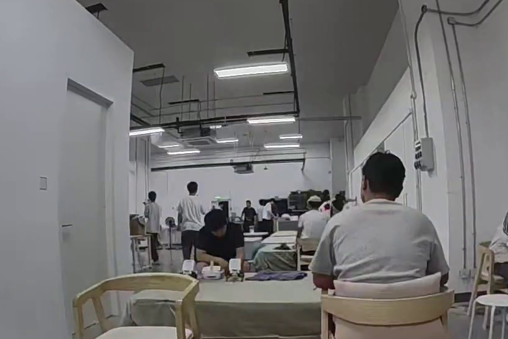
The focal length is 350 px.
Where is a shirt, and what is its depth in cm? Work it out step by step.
Position in the image: (378, 242)
Opposite edges: (320, 241), (439, 241)
Apparent size = 439 − 320 = 119 px
Physical size ≈ 48.8 cm
Distance from the camera = focal length × physical size ÷ apparent size = 350 × 48.8 ÷ 119 = 143.5 cm
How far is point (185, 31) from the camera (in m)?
6.979
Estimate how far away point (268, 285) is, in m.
2.618
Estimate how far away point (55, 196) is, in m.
2.561
